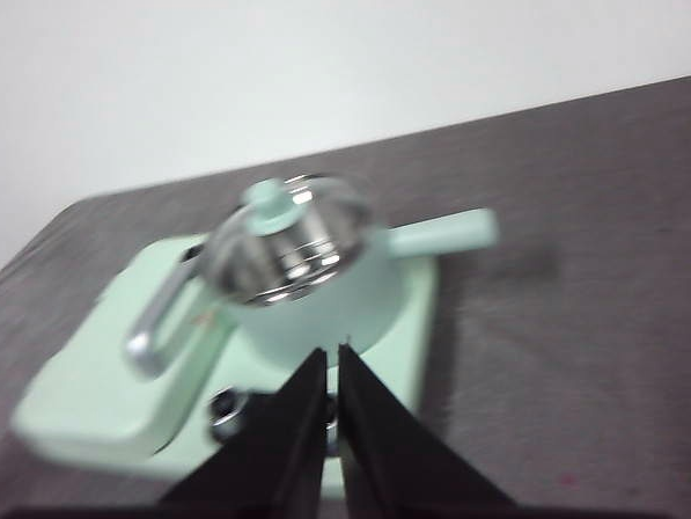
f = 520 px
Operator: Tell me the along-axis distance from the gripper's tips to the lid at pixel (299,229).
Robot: Roughly 29.0cm
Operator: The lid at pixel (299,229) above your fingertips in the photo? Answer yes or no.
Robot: Yes
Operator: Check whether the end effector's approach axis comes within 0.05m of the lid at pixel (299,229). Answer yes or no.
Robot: No
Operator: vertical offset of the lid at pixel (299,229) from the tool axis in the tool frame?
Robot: 7.3cm down
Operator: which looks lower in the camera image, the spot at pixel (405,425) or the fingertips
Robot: The spot at pixel (405,425)
